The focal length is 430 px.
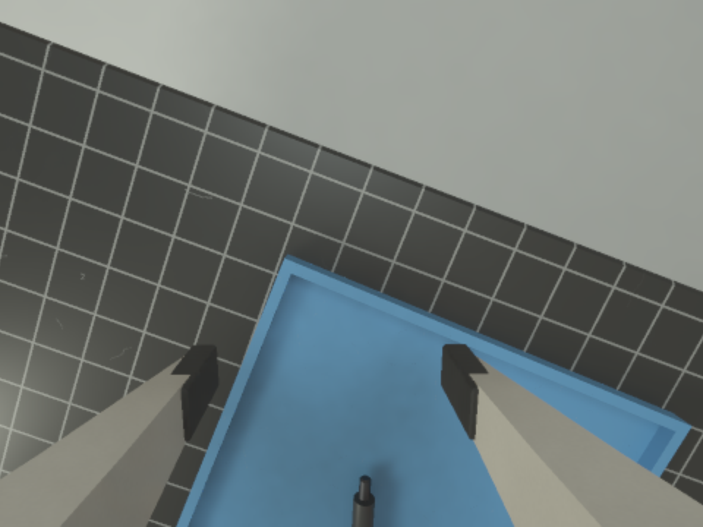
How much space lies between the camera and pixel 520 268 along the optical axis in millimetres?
196

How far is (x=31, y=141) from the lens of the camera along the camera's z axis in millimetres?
180

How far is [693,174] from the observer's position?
36.59 inches

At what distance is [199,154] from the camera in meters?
0.183

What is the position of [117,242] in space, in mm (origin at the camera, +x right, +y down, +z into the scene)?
(-105, -10, 189)

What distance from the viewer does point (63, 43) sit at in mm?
847

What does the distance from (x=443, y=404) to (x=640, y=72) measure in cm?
97.3

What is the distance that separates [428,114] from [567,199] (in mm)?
342

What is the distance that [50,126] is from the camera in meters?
0.180

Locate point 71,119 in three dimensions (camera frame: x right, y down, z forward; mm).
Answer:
(-120, -61, 179)

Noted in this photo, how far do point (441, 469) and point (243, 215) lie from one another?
151 millimetres

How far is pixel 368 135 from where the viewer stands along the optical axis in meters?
0.897

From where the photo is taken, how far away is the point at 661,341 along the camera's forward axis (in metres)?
0.204

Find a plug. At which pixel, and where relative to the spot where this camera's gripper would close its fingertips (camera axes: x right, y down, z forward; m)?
[363,504], offset (0.012, 0.082, 0.073)

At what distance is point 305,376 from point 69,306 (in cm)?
11.4
